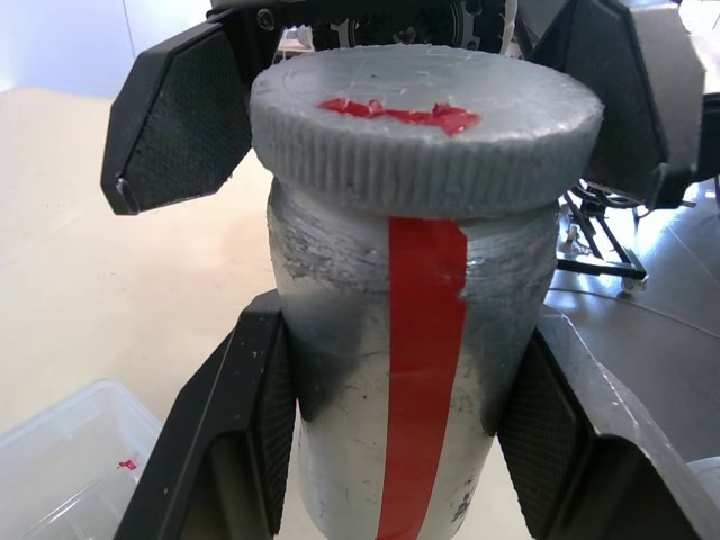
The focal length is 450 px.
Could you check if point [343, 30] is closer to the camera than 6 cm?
no
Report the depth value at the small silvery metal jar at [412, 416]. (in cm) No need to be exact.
approx. 7 cm
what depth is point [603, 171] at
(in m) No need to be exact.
approx. 0.07 m
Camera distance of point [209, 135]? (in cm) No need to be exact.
approx. 8 cm
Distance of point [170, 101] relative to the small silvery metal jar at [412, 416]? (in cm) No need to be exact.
approx. 6 cm
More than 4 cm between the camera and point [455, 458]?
yes
